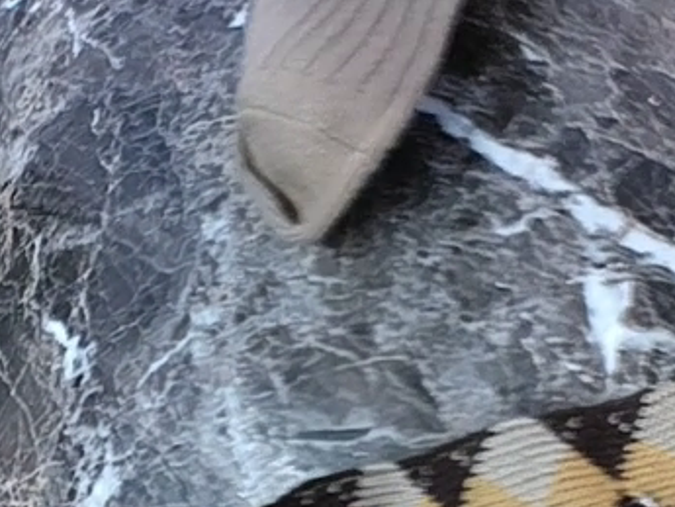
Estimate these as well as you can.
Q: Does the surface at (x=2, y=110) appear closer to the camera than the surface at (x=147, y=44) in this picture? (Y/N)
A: N
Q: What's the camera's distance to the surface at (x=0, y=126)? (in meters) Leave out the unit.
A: 0.261
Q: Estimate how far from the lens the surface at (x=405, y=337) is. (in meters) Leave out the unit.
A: 0.132
